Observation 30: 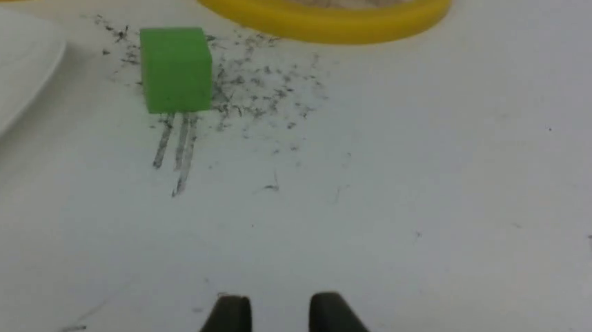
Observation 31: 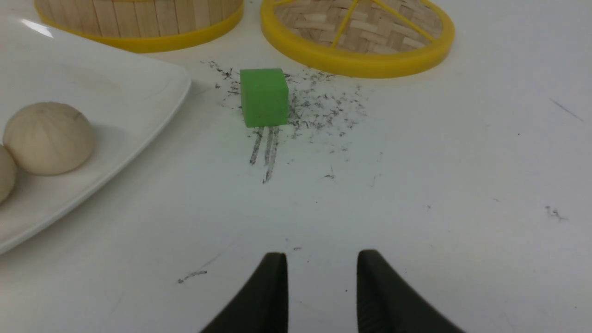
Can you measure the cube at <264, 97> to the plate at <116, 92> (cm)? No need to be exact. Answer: 13
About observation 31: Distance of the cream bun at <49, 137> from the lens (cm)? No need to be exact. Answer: 26
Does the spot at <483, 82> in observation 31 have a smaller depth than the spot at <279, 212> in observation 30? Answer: No
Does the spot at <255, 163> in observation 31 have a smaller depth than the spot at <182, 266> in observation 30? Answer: No
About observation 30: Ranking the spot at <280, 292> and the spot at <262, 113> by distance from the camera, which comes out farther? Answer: spot at <262, 113>
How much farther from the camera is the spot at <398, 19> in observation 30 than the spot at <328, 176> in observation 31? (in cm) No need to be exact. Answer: 12
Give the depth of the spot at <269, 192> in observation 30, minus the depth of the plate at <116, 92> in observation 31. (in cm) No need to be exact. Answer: -5
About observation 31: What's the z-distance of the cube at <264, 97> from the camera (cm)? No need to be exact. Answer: 33
